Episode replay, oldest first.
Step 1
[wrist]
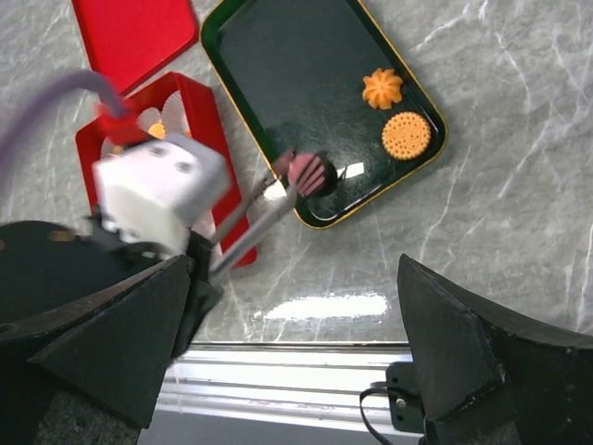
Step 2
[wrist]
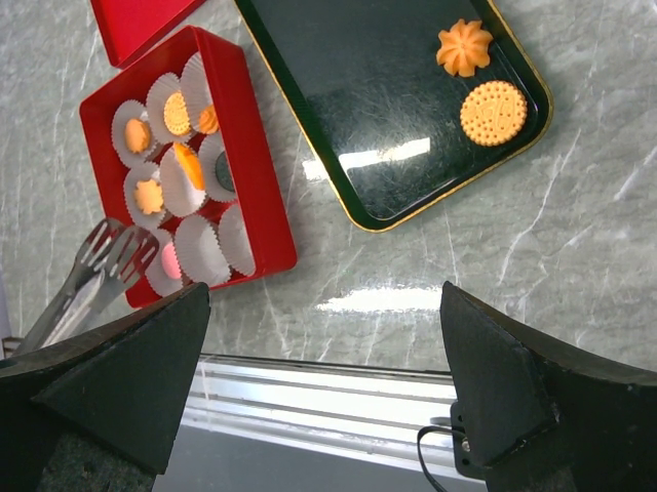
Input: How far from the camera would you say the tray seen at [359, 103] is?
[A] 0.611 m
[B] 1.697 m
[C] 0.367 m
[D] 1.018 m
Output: [C]
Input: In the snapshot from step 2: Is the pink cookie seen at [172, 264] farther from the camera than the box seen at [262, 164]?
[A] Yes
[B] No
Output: [A]
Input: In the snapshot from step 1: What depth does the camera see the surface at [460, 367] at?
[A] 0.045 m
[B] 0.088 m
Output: [B]
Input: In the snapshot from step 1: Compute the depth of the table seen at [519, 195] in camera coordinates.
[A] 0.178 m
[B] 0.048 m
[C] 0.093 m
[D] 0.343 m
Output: [D]
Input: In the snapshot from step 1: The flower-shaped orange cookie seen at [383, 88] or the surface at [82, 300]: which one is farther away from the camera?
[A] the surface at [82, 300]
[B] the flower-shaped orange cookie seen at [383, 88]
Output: [B]
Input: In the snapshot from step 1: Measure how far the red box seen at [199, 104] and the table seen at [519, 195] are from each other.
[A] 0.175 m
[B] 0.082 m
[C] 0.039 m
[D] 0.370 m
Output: [D]
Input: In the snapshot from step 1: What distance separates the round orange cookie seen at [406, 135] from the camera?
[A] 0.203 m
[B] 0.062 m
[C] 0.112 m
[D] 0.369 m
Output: [D]
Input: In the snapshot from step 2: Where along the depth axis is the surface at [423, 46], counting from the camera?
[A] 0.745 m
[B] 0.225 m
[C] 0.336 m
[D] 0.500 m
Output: [C]
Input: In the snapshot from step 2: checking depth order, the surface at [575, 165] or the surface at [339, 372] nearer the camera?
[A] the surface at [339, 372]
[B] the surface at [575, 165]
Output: [B]
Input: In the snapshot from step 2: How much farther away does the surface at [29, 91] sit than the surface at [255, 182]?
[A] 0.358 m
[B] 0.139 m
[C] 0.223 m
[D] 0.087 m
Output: [C]
